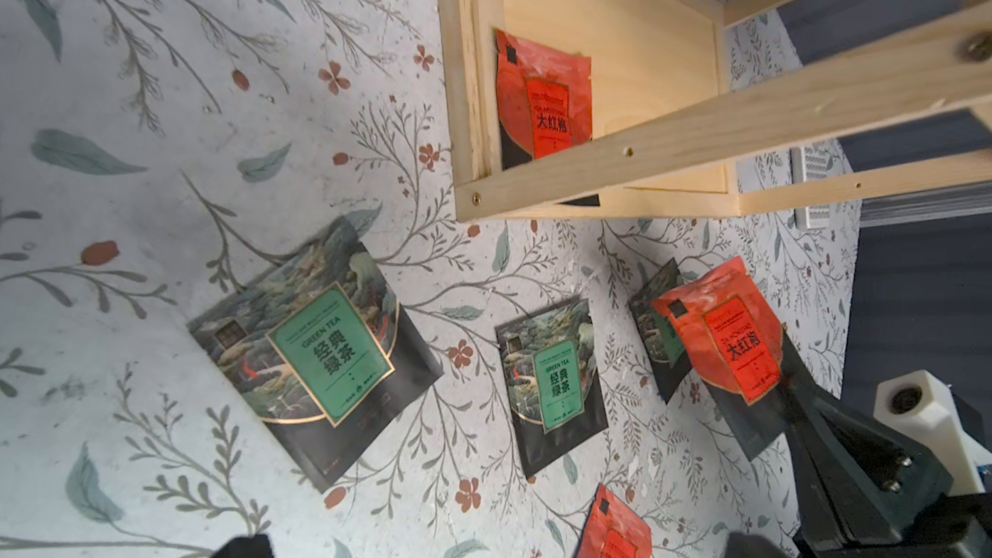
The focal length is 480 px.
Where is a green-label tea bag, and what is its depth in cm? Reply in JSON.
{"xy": [556, 361], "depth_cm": 30.6}
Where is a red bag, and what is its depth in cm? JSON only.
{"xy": [717, 310], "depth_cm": 26.1}
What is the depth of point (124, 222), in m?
0.18
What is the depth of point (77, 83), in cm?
16.9
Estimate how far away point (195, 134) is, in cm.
19.1
